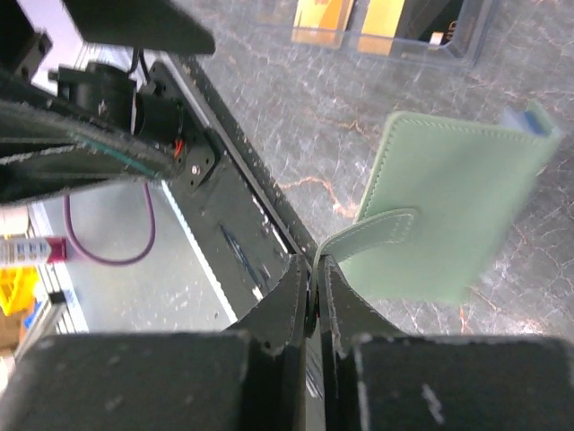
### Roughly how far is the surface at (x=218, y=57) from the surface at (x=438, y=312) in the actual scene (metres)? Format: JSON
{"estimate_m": 0.394}

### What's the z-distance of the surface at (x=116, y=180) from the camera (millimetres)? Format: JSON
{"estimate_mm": 177}

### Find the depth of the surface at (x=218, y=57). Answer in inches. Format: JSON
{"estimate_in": 19.5}

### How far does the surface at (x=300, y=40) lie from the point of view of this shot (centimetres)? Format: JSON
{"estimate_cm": 40.6}

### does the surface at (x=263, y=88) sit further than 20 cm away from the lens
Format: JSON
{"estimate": true}

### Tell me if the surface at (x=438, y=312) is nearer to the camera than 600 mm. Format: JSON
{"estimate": true}

